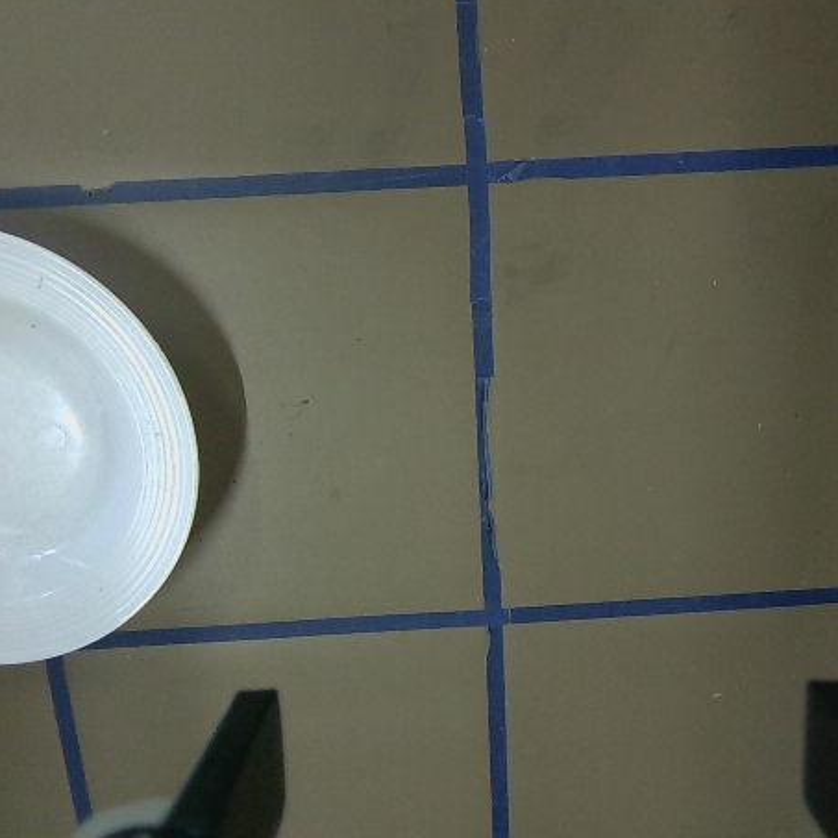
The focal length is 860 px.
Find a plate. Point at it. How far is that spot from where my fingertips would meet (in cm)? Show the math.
Where the fingertips would meet: pixel (536, 703), depth ≈ 16.0 cm
Plate: pixel (39, 457), depth ≈ 43.7 cm
Ahead = object depth − fingertip depth = 43.7 − 16.0 = 27.7 cm
Right of the fingertips ≈ -23.2 cm
Down from the fingertips ≈ -2.5 cm
Total distance = √(ahead² + right² + down²) = √(27.7² + (-23.2)² + (-2.5)²) = 36.2 cm
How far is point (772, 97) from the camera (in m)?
0.414
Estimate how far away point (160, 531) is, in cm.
42.6
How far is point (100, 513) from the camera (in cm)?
43.8
